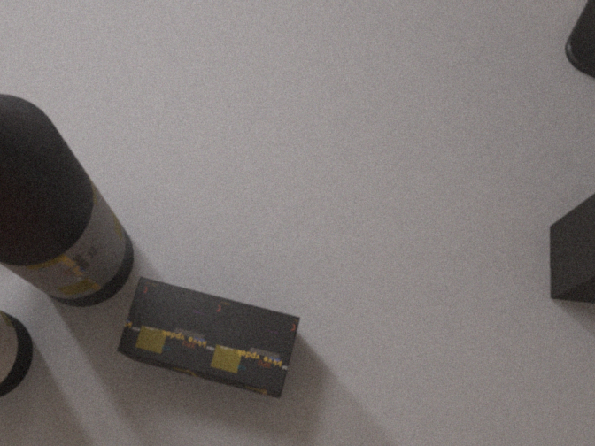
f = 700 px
**Is the bottle at (11, 188) at a shallower depth than the box at (209, 337)? (yes/no)**
Yes

**Is pixel (484, 175) at a shallower depth than pixel (7, 341)? (yes/no)**
No

**Is pixel (405, 79) at a shallower depth than pixel (5, 375)? (yes/no)**
No

**Is pixel (57, 226) at a shallower depth than pixel (94, 320)? (yes/no)**
Yes

**Quick one: depth of pixel (91, 84)?**
Pixel (91, 84) sits about 0.675 m away.

